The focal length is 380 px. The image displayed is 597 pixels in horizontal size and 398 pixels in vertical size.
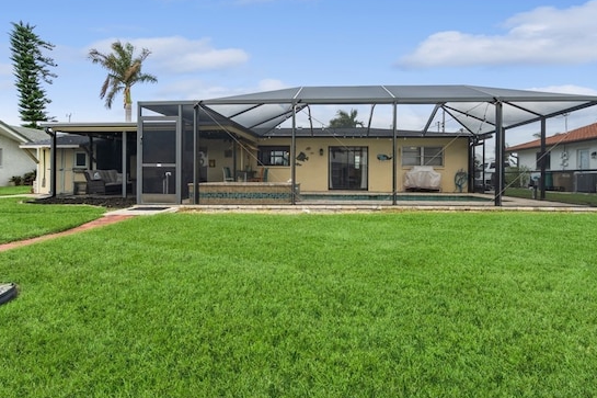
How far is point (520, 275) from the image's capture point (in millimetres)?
3951

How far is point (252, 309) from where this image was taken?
10.4 feet

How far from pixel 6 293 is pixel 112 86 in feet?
97.2

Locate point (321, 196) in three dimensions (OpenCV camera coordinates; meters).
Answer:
(0.89, -0.09, 14.58)

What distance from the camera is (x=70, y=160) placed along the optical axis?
1669 centimetres

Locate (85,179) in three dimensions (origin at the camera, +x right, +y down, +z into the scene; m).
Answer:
(-8.25, -0.78, 15.24)

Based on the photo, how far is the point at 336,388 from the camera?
84.6 inches

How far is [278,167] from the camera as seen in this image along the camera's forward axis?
1764 centimetres

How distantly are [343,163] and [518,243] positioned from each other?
12569 millimetres

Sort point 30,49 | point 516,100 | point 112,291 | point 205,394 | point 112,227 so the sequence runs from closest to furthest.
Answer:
point 205,394
point 112,291
point 112,227
point 516,100
point 30,49

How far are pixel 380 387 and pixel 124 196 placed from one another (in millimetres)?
13103

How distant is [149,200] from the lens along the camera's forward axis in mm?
11169

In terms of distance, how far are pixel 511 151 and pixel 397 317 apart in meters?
19.2

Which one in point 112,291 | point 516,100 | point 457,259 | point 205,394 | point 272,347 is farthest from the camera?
point 516,100

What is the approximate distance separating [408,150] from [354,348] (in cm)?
1590

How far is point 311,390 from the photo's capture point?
2144 millimetres

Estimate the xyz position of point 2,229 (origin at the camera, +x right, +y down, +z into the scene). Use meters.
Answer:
(-5.29, 0.54, 7.10)

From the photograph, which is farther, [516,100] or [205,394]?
[516,100]

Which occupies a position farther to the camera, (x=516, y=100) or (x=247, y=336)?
(x=516, y=100)

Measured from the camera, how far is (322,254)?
16.0 ft

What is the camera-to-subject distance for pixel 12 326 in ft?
9.67

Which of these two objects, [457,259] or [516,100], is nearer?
[457,259]

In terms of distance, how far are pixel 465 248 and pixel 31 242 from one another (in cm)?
646
